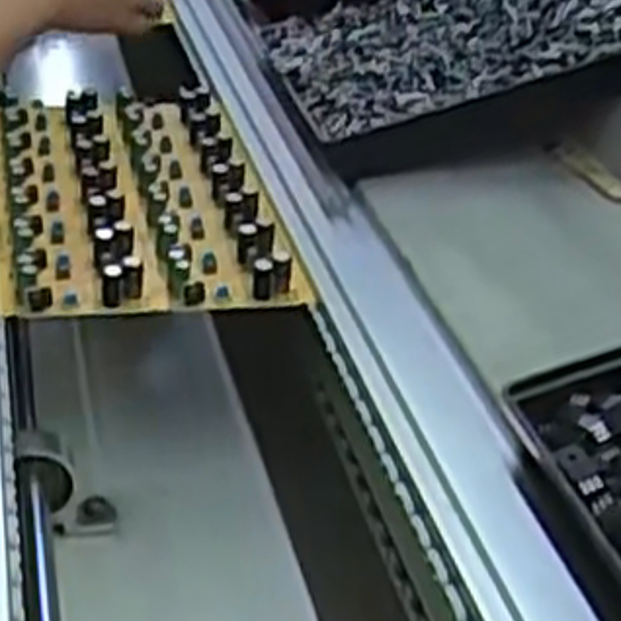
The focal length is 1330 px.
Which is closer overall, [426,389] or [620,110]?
[426,389]

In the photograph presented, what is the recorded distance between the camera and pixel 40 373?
825mm

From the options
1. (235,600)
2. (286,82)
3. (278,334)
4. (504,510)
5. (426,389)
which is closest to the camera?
(504,510)

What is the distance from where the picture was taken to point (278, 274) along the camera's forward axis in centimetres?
61.6

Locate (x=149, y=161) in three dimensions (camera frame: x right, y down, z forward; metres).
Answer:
(-0.088, -0.081, 0.717)

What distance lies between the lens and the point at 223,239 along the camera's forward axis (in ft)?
2.18

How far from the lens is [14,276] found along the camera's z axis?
607mm

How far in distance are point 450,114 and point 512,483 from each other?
273 millimetres

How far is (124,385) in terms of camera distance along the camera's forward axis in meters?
0.84

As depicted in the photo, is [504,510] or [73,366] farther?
[73,366]

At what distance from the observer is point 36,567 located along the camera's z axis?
0.64 m

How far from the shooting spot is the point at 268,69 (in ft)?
2.67

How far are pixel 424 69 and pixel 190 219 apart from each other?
0.636 ft

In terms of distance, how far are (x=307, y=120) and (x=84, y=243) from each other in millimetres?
150

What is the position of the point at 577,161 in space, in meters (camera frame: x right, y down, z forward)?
(0.148, -0.083, 0.740)

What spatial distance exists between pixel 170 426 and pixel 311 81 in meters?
0.24

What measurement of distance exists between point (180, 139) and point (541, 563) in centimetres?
38.2

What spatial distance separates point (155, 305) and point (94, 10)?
0.33m

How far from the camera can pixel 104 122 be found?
75.9 centimetres

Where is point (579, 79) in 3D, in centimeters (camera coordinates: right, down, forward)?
(14.4, -12.4, 71.1)

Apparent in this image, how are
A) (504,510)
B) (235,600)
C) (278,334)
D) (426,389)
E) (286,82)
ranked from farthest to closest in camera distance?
(286,82) > (235,600) > (278,334) > (426,389) > (504,510)

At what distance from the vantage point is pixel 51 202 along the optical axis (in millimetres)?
689

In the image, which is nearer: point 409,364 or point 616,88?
point 409,364
